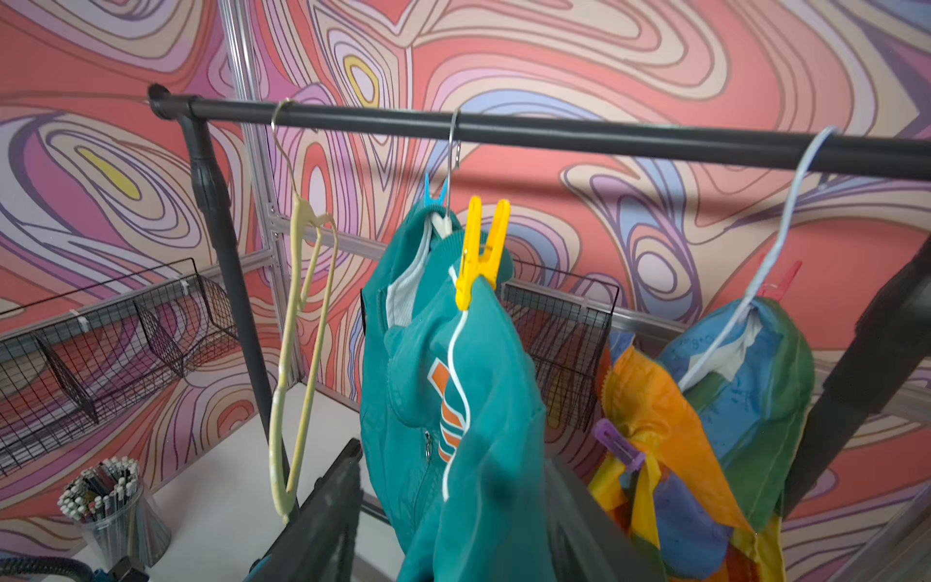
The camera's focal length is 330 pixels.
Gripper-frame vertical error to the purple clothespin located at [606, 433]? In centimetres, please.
6.4 down

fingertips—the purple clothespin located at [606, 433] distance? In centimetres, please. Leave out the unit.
13.0

